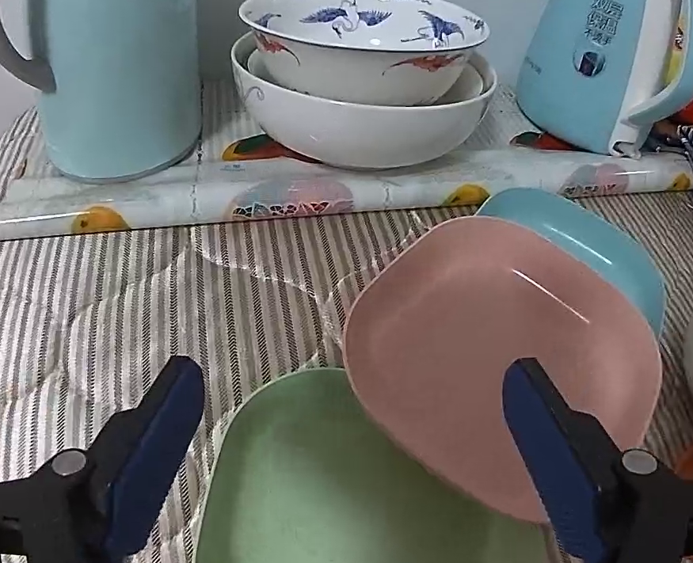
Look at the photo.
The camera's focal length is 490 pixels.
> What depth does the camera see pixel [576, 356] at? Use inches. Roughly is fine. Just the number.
9
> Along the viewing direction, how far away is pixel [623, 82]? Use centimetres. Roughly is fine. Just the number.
34
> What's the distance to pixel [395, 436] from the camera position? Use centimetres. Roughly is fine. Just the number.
17
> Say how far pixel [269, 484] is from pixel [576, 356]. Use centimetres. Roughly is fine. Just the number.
16
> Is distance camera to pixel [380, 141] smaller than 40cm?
yep
